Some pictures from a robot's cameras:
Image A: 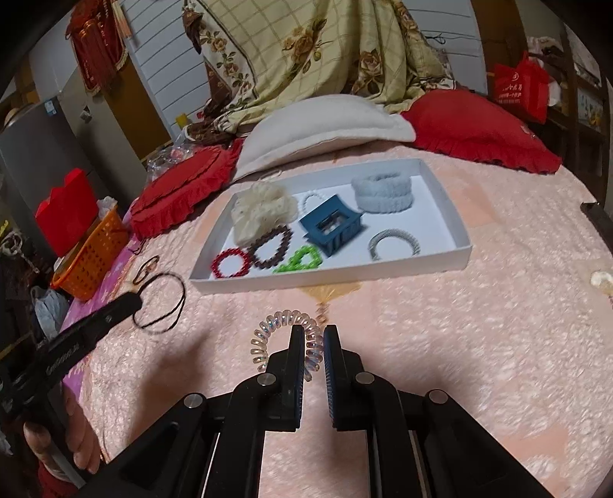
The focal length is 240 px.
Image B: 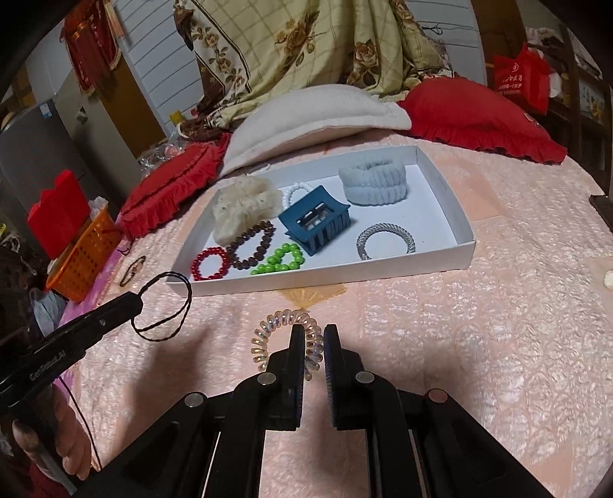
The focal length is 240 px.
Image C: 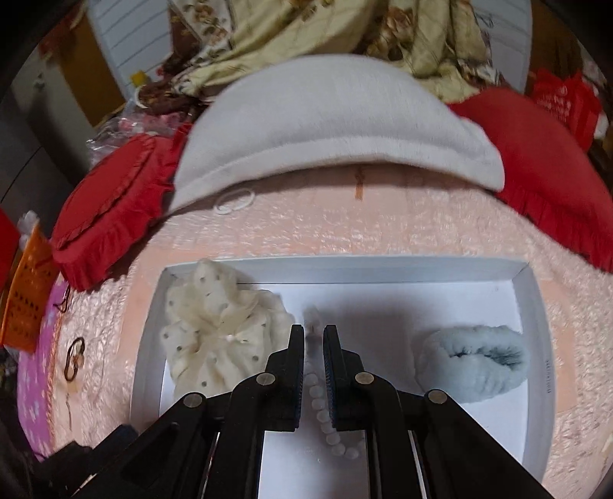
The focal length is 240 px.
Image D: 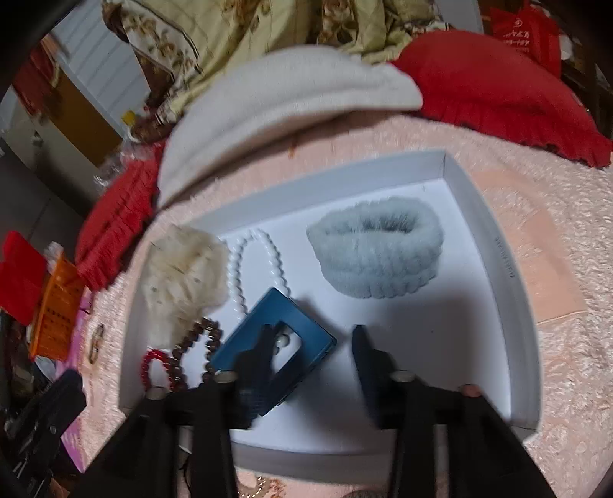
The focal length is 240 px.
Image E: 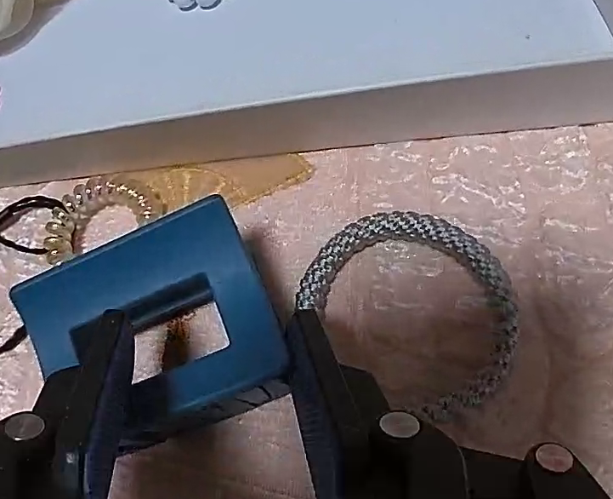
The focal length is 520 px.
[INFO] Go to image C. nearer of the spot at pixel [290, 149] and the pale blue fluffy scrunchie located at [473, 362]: pale blue fluffy scrunchie located at [473, 362]
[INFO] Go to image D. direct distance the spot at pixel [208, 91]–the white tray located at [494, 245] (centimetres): 44
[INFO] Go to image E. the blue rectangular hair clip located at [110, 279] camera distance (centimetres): 12
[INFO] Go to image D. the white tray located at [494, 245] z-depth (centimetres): 11
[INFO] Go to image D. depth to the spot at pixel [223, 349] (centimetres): 13
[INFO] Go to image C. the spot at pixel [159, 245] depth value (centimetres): 23
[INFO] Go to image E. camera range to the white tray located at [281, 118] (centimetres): 14
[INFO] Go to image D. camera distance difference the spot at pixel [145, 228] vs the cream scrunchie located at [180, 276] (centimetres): 12
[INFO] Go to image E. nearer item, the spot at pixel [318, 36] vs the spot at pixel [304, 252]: spot at pixel [304, 252]
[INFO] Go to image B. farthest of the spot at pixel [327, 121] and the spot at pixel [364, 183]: spot at pixel [327, 121]
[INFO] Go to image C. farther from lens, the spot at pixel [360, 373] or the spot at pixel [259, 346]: spot at pixel [259, 346]
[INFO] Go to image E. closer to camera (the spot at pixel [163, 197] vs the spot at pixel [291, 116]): spot at pixel [291, 116]
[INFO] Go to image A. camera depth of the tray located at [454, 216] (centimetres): 24
